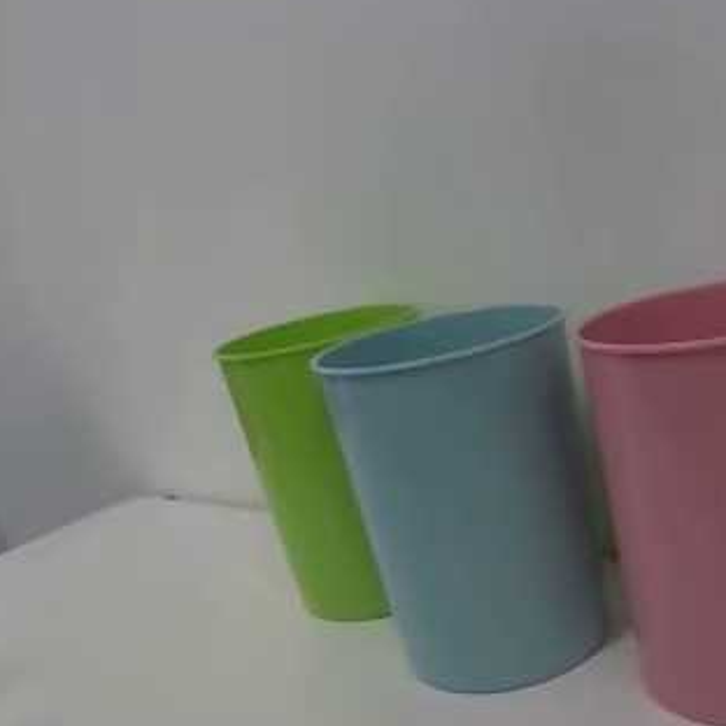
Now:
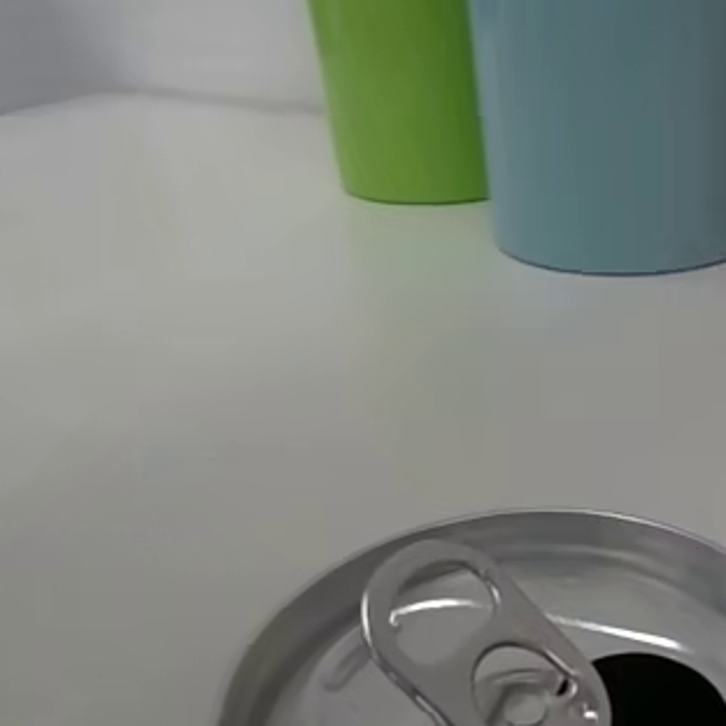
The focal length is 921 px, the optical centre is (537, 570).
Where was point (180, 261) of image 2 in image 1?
[172, 693]
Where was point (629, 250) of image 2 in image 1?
[490, 676]
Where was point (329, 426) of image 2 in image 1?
out of view
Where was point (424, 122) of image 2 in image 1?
[350, 565]
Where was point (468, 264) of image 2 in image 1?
[381, 685]
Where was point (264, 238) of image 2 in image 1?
[235, 664]
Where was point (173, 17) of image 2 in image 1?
[176, 442]
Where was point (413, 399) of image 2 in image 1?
out of view
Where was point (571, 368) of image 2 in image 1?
out of view
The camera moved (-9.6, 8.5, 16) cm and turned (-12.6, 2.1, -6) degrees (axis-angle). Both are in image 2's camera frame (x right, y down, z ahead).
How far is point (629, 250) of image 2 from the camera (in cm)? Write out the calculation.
In image 1: (490, 676)
Lens distortion: small
Without the rotation = (490, 676) rotated by (12.6, -2.1, 6) degrees = (456, 466)
Shift in y = 466 - 250 = 216 px
Pixels from centre = 466 - 570 = -104 px
Depth = (focal length × move down - pixels from centre × move ahead) / shift = (921 × 8.5 - (-104) × 16) / 216 = (7828.5 - (-1664)) / 216 = 9492.5 / 216 = 43.9 cm
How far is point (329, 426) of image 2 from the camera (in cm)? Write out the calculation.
In image 1: out of view, so can't triangulate
Depth by eye ≈ 33.6 cm
